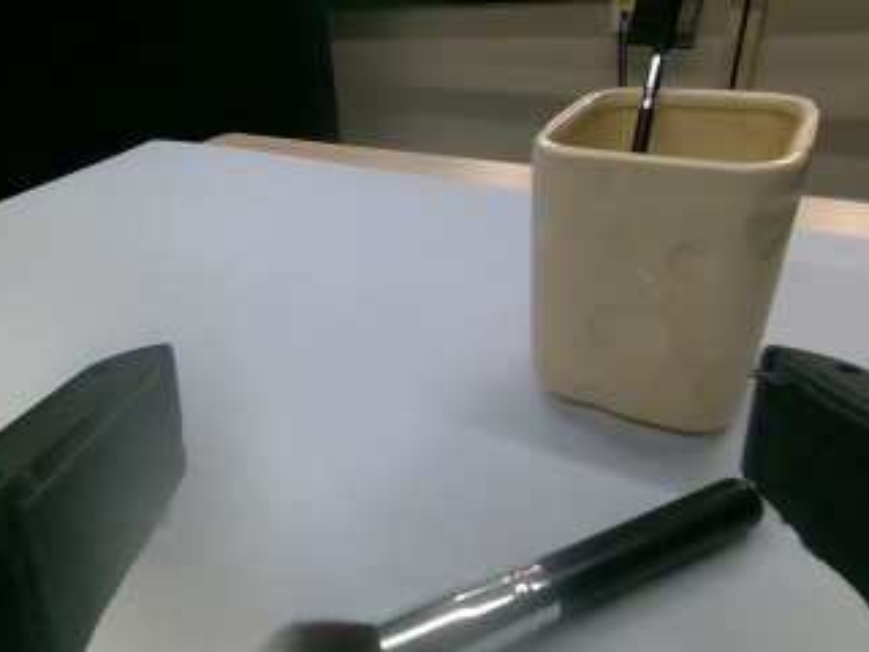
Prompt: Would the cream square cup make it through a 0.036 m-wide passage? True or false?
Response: False

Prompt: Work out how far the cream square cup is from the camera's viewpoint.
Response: I'd say 0.185 m.

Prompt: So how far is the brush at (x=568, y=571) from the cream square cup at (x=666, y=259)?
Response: They're about 0.100 m apart.

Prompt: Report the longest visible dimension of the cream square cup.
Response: My estimate is 0.128 m.

